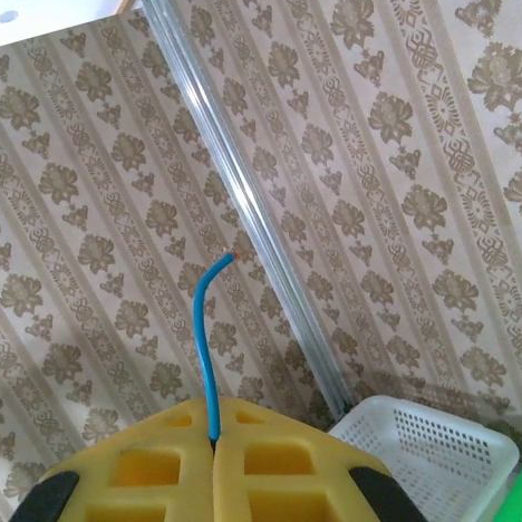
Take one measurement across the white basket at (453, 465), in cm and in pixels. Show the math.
Actual size ~ 25.9 cm
Edges: (338, 423), (503, 494)
Size in the image = sqrt((503 - 338)**2 + (494 - 423)**2) = 180 px
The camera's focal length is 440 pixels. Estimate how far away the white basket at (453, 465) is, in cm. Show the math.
Depth = focal length * actual size / size in the image = 440 * 25.9 / 180 = 63.3 cm
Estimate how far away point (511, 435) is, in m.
0.68
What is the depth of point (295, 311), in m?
0.94
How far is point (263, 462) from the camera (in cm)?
7.2
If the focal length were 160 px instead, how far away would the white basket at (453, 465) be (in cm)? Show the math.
Depth = focal length * actual size / size in the image = 160 * 25.9 / 180 = 23.0 cm
